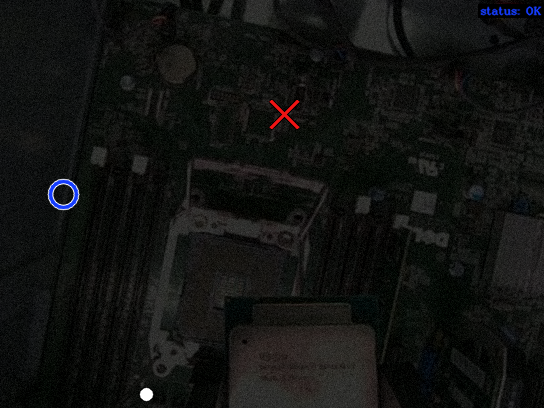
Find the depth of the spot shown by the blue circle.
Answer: 26.9 cm.
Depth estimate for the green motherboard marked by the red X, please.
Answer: 28.0 cm.
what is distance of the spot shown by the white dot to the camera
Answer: 28.9 cm.
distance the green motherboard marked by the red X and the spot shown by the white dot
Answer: 16.8 cm.
